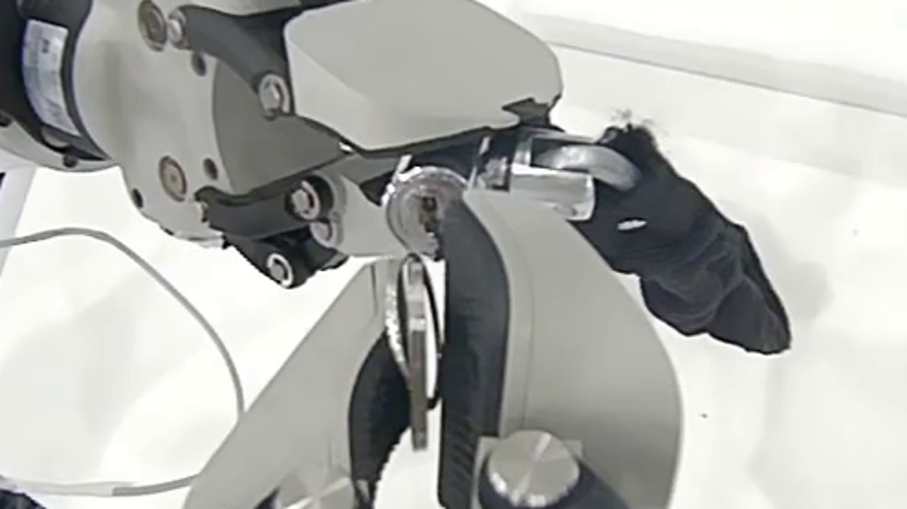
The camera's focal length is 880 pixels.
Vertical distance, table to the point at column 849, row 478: 0 cm
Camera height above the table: 45 cm
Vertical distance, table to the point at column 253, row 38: 31 cm
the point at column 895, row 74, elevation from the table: 4 cm
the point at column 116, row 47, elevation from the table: 30 cm
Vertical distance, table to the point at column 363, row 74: 32 cm
